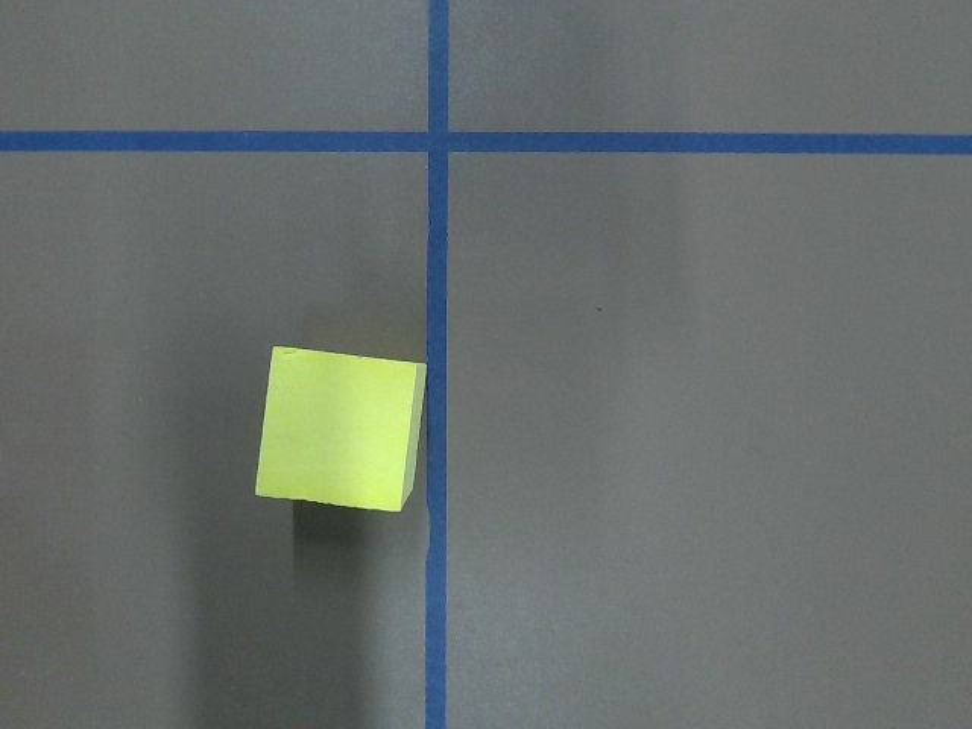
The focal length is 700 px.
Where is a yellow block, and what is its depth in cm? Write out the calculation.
Position in the image: (337, 427)
Opposite edges: (332, 504), (350, 356)
Size in the image = √((350 − 332)² + (504 − 356)²) = 149 px
Physical size ≈ 6.1 cm
Depth = focal length × physical size / size in the image = 700 × 6.1 / 149 = 28.7 cm
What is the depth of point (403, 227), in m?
0.35
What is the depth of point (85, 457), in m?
0.35
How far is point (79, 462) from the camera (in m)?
0.35
